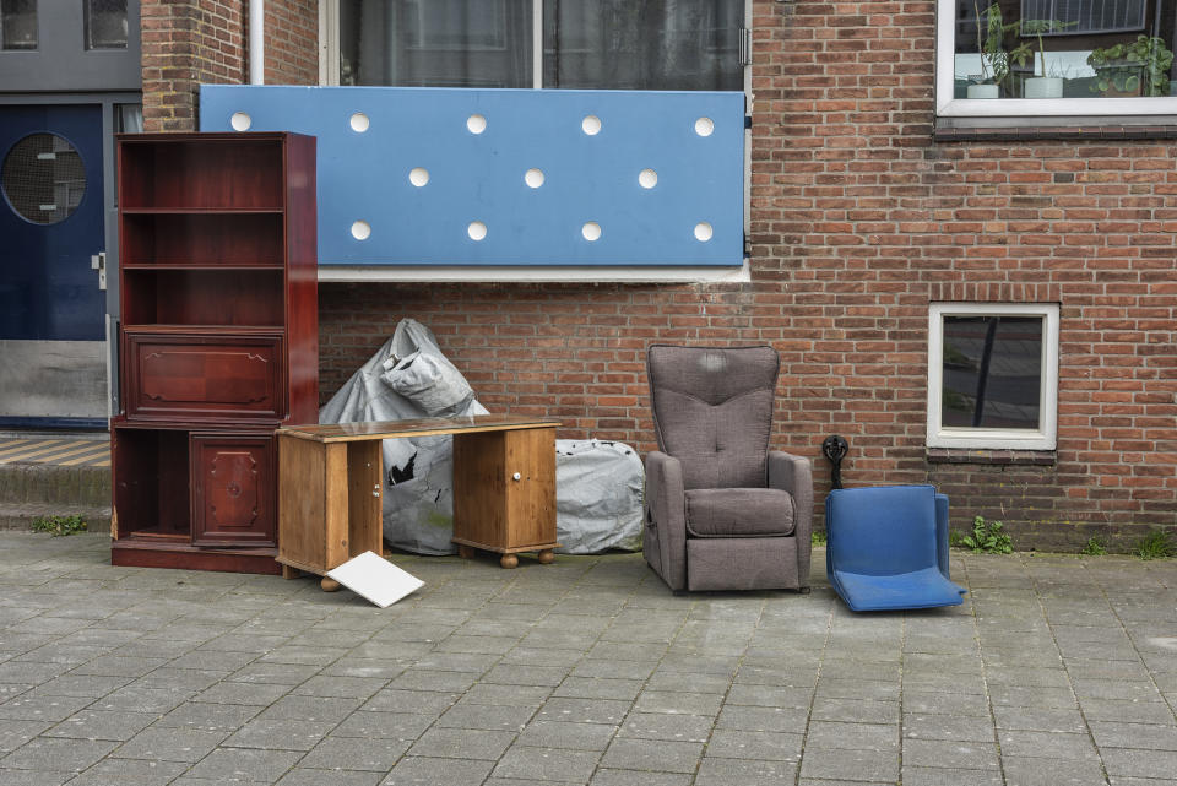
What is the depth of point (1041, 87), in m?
7.562
